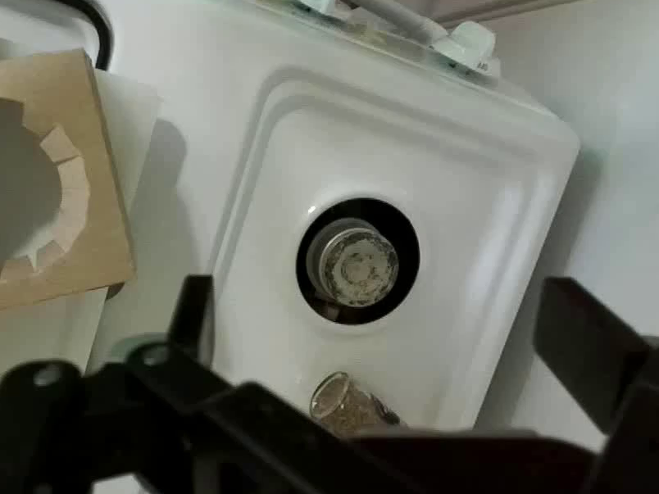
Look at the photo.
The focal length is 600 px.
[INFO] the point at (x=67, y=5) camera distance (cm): 36
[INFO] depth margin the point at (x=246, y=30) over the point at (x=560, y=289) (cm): 24
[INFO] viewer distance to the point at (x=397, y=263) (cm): 47
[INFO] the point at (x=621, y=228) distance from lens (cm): 49
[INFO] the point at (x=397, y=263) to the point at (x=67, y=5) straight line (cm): 29
